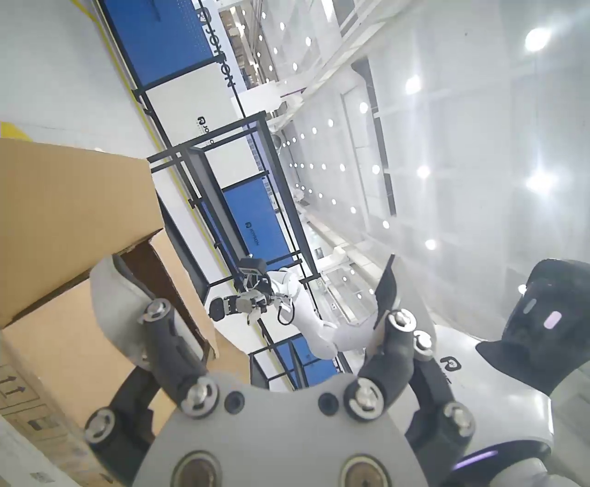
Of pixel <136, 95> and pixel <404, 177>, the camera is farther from pixel <404, 177>.
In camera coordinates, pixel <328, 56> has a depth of sixteen feet.
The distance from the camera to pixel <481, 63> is ten feet.
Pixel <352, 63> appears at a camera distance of sixteen feet.
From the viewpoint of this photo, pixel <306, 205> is twenty-eight feet away.
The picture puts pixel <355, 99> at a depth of seventeen feet.
